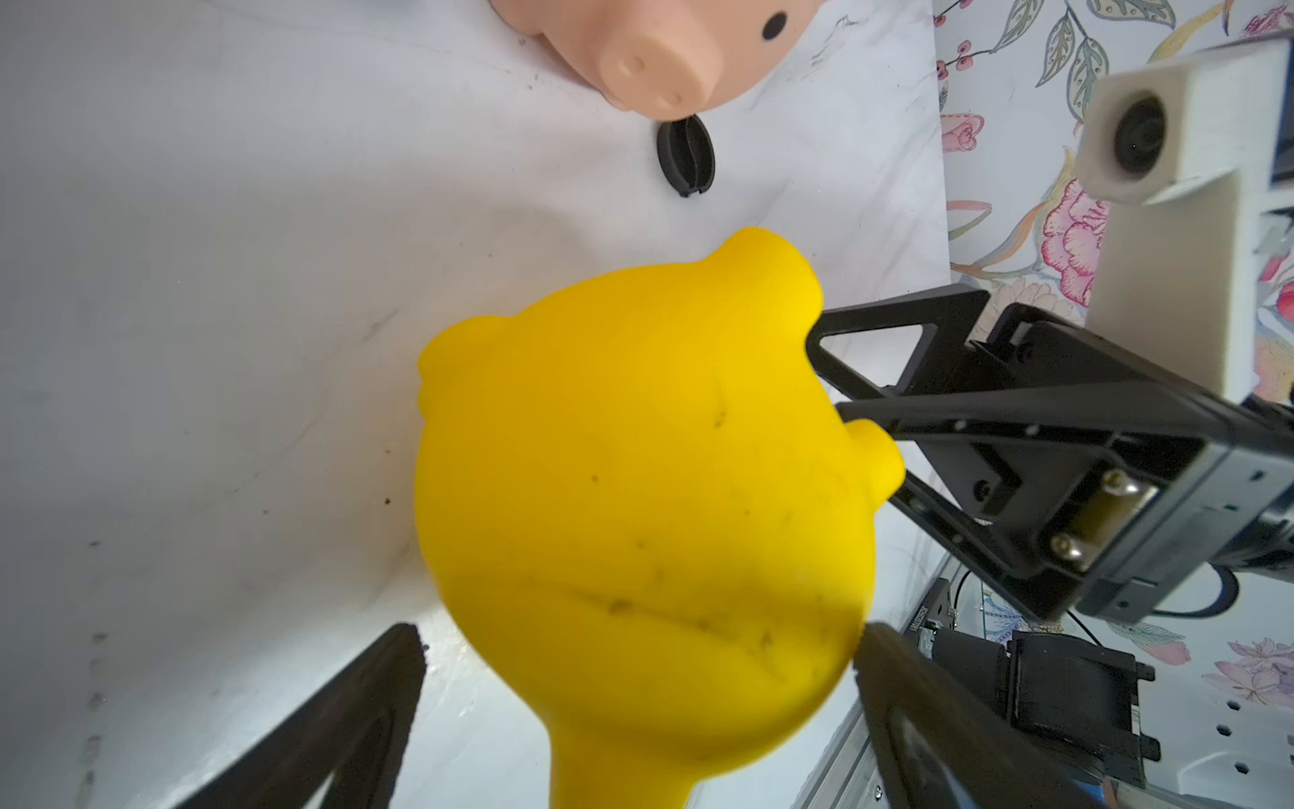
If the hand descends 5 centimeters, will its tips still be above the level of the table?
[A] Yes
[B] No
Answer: [A]
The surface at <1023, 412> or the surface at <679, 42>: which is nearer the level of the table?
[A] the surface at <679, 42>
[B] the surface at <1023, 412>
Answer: [A]
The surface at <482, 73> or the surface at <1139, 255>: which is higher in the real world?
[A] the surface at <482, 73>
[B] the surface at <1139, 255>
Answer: [B]
